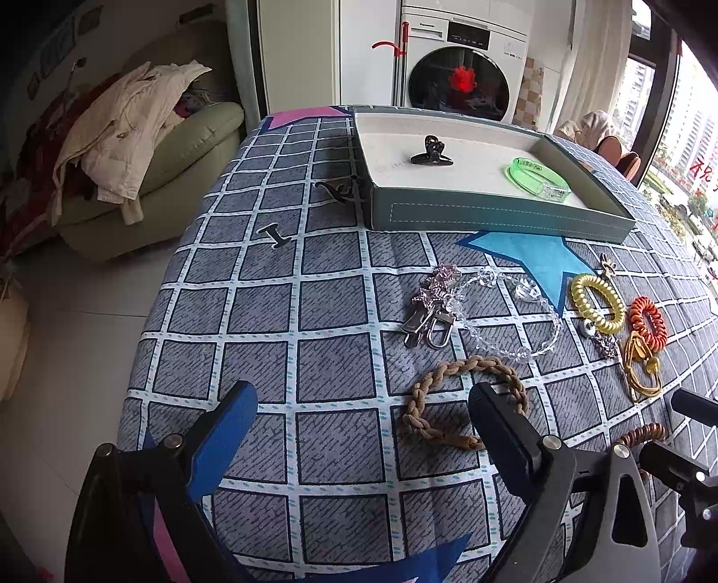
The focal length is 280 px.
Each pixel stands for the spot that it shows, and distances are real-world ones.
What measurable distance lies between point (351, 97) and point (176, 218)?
3.122ft

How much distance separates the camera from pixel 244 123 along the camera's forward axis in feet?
2.89

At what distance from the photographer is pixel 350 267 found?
17.1cm

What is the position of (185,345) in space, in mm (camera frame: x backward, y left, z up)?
(-139, 105, -23)

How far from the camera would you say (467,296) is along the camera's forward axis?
15.8 cm

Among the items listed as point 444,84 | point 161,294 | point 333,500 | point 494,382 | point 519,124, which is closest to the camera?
point 333,500

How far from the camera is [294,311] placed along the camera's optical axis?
0.15 meters

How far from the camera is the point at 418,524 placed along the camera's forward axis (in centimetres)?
8.9

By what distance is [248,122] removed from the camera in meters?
0.88

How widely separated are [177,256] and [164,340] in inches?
3.01

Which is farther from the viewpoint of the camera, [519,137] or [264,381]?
[519,137]

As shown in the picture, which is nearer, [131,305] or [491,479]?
[491,479]

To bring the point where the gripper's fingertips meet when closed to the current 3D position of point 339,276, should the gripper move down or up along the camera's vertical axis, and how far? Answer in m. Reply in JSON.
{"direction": "up", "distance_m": 0.053}

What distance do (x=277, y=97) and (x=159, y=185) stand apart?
1.762 feet

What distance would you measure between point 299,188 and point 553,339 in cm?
23.4

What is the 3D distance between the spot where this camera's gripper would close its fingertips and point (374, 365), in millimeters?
9

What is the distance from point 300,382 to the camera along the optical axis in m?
0.13

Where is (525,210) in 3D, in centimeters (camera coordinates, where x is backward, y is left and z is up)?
(-17.4, -12.3, 7.3)

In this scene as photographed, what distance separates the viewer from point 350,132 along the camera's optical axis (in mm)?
312

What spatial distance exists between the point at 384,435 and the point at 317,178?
22.3cm

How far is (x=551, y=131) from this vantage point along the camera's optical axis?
1.06 meters

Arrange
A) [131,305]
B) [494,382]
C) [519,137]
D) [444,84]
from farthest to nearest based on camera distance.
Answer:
[444,84]
[131,305]
[519,137]
[494,382]

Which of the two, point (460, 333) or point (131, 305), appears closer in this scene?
point (460, 333)

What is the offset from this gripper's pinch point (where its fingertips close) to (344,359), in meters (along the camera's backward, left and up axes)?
(-0.005, 0.008, 0.009)

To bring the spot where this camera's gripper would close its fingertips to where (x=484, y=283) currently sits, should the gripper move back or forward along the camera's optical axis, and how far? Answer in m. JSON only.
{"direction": "forward", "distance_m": 0.031}

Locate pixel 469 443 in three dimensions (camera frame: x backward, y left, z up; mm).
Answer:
(-106, -48, -61)
